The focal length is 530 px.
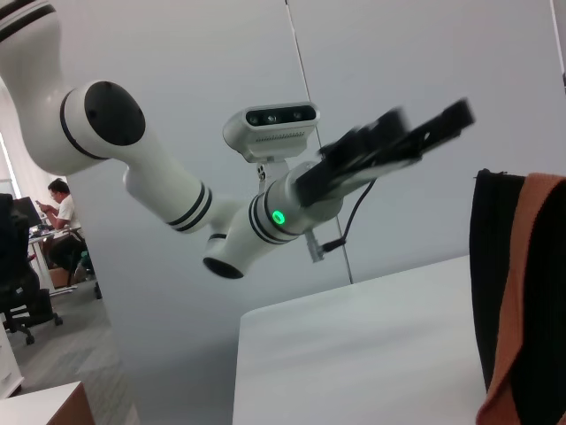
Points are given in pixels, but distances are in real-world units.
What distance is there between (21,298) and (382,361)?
3.63m

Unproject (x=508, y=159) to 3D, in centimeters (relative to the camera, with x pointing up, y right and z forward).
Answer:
(8.6, 34.8, 85.7)

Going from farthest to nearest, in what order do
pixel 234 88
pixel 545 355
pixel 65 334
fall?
pixel 65 334 > pixel 234 88 > pixel 545 355

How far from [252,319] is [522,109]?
0.53m

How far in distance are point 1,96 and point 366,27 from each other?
188.11 inches

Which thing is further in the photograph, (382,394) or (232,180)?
(232,180)

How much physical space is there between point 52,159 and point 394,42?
0.55 m

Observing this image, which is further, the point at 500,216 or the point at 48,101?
the point at 48,101

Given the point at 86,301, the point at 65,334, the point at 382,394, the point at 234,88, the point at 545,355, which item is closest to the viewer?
the point at 545,355

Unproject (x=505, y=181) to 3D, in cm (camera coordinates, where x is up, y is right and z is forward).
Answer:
(2.0, 13.1, 32.7)

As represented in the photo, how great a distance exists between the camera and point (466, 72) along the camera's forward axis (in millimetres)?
833

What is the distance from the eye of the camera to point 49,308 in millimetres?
3873

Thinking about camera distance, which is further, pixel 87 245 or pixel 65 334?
pixel 65 334

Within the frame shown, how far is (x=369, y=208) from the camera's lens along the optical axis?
0.85 meters

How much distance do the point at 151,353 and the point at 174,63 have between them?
1.481 feet

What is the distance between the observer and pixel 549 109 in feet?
2.79

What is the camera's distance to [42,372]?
9.590ft

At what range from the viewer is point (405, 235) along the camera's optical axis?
0.86 m

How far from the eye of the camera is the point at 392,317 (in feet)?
2.20

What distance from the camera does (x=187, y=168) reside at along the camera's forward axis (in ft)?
2.70

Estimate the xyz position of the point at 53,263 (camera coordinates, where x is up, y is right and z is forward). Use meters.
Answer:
(-0.431, -2.048, 4.699)

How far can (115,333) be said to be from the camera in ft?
2.78

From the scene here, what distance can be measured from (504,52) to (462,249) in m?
0.31
